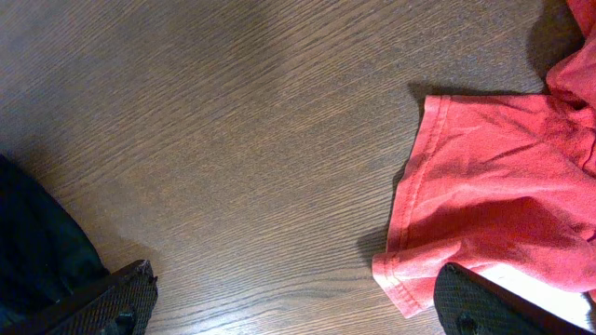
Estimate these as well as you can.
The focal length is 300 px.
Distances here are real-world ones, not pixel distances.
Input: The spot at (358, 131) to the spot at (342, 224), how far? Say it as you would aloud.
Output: seventy-three millimetres
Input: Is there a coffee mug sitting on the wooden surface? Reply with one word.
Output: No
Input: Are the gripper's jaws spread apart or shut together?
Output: The gripper is open, with its jaws spread wide apart.
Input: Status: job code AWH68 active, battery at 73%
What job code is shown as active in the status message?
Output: AWH68
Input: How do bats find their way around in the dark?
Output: Many bats use echolocation, making high-pitched sounds and listening for the echoes.
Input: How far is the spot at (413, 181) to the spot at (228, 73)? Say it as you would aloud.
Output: one hundred fifty-seven millimetres
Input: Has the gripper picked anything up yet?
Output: No, it doesn't appear to be holding anything.
